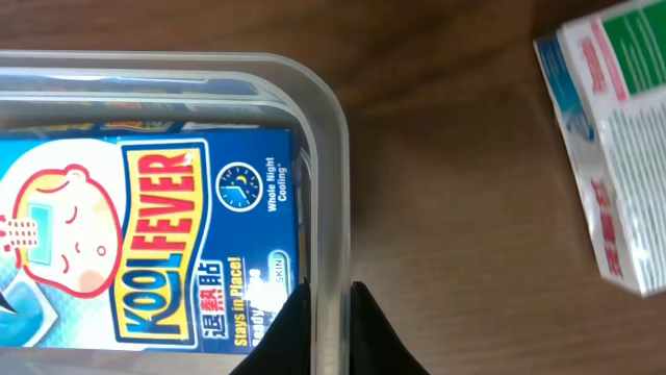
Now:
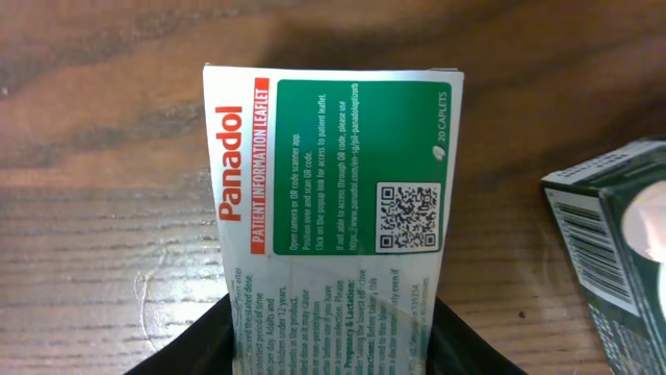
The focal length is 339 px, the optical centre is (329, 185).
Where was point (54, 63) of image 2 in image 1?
[404, 35]
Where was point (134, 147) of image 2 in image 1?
[453, 77]
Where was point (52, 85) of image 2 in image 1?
[403, 48]
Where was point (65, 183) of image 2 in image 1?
[412, 105]
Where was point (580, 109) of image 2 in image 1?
out of view
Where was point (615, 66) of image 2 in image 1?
out of view
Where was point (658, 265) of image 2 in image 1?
out of view
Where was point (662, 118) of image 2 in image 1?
out of view
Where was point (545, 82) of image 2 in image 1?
out of view
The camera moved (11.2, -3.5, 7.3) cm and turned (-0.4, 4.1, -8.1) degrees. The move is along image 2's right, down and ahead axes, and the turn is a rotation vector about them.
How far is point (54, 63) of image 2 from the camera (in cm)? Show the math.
Same point in image 1: (404, 35)
Lens distortion: small
With the camera's turn undone = (404, 35) rotated by (0.4, -4.1, 8.1) degrees = (399, 45)
Parallax in x = 399 - 54 = 345 px
Pixels from centre = 399 - 329 = 70 px
Depth = (focal length · move right - pixels from centre · move ahead) / parallax = (339 · 11.2 - 70 · 7.3) / 345 = (3796.8 - 511) / 345 = 3285.8 / 345 = 9.5 cm
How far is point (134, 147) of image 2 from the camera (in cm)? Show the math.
Same point in image 1: (453, 77)
Lens distortion: small
With the camera's turn undone = (453, 77) rotated by (0.4, -4.1, 8.1) degrees = (440, 94)
Parallax in x = 440 - 134 = 306 px
Pixels from centre = 440 - 329 = 111 px
Depth = (focal length · move right - pixels from centre · move ahead) / parallax = (339 · 11.2 - 111 · 7.3) / 306 = (3796.8 - 810.3) / 306 = 2986.5 / 306 = 9.8 cm
